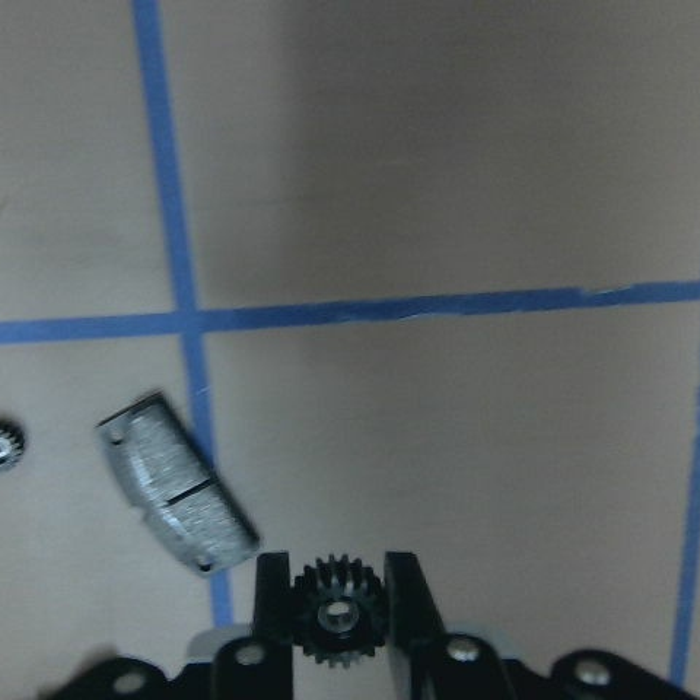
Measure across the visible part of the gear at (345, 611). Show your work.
Actual size: about 1.8 cm
Opposite edges: (295, 611), (385, 611)
Size in pixels = 385 - 295 = 90 px
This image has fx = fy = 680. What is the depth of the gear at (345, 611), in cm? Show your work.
Distance from the camera = focal length * actual size / size in pixels = 680 * 1.8 / 90 = 13.6 cm
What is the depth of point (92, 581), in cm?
32.1
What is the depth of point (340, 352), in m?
0.30
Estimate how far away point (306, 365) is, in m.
0.30
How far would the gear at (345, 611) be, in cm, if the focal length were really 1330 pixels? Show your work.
Distance from the camera = focal length * actual size / size in pixels = 1330 * 1.8 / 90 = 26.6 cm
